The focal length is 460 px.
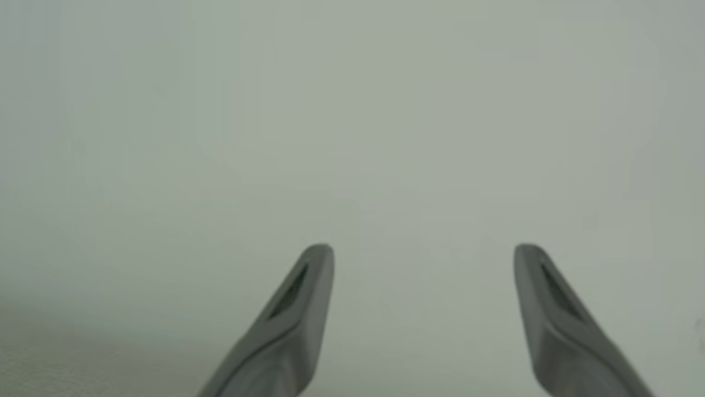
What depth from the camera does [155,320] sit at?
675 millimetres

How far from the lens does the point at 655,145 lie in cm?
44.9

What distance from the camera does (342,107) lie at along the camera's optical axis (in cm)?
54.7

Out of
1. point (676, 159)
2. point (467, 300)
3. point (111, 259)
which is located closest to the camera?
point (676, 159)

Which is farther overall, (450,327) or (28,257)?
(28,257)

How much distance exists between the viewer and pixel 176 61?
1.977 feet

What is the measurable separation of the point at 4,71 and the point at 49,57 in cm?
8.2

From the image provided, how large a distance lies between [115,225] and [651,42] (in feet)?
2.30

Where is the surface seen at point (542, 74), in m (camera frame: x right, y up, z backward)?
(0.203, 0.135, -0.474)

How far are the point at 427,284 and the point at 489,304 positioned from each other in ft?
0.26

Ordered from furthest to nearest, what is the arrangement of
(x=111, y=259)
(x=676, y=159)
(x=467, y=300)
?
(x=111, y=259) → (x=467, y=300) → (x=676, y=159)

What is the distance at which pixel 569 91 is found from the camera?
0.47 metres

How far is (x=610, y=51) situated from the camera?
45.1 centimetres

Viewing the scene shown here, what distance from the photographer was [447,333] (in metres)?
0.55

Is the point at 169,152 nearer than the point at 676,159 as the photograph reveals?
No

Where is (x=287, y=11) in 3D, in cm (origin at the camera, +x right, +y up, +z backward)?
(-7.2, 21.3, -55.0)

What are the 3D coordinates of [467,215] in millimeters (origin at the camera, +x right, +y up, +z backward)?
(133, -19, -521)

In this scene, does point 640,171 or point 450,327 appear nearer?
point 640,171

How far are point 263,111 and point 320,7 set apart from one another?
137 mm

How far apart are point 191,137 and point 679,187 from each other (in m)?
0.58

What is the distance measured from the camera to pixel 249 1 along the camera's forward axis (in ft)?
1.84

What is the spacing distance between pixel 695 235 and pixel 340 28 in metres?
0.46

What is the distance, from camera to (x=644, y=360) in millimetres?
480
